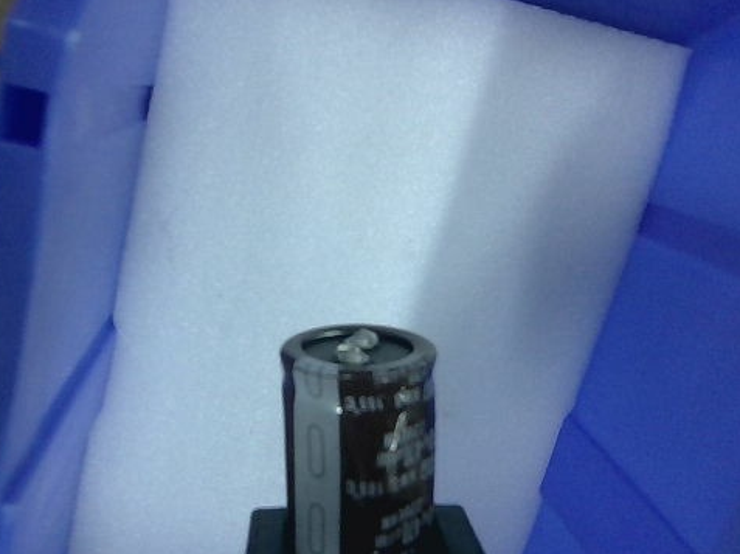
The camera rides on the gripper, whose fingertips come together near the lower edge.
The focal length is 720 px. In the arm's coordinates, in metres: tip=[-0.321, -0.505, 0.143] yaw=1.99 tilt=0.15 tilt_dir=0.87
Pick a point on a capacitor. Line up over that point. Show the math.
Capacitor: pixel (365, 472)
Going straight down, the gripper lands at: (357, 550)
Gap right in the image ≈ -0.001 m
Gap up in the image ≈ 0.031 m
Image right, in the arm's axes = (cos(yaw), sin(yaw)) = (cos(1.99), sin(1.99)) = (-0.407, 0.913)
Image up, in the arm's axes = (-sin(yaw), cos(yaw)) = (-0.913, -0.407)
Move = gap right × image right + gap up × image up = -0.001 × (-0.407, 0.913) + 0.031 × (-0.913, -0.407) = (-0.028, -0.014) m
New position = tip + move = (-0.321, -0.505) + (-0.028, -0.014) = (-0.349, -0.519) m
Length of the move = √((-0.028)² + (-0.014)²) = 0.031 m
Lined up to begin with (within 0.02 m)? 0.031 ≥ 0.02, so no
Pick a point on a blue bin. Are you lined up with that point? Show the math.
Blue bin: pixel (50, 380)
Going straight down, the gripper lands at: (357, 550)
Gap right in the image ≈ -0.077 m
Gap up in the image ≈ 0.027 m
Image right, in the arm's axes = (cos(yaw), sin(yaw)) = (cos(1.99), sin(1.99)) = (-0.407, 0.913)
Image up, in the arm's axes = (-sin(yaw), cos(yaw)) = (-0.913, -0.407)
Move = gap right × image right + gap up × image up = -0.077 × (-0.407, 0.913) + 0.027 × (-0.913, -0.407) = (0.007, -0.081) m
New position = tip + move = (-0.321, -0.505) + (0.007, -0.081) = (-0.314, -0.586) m
Length of the move = √(0.007² + (-0.081)²) = 0.081 m
Lined up (within 0.02 m)? 0.081 ≥ 0.02, so no
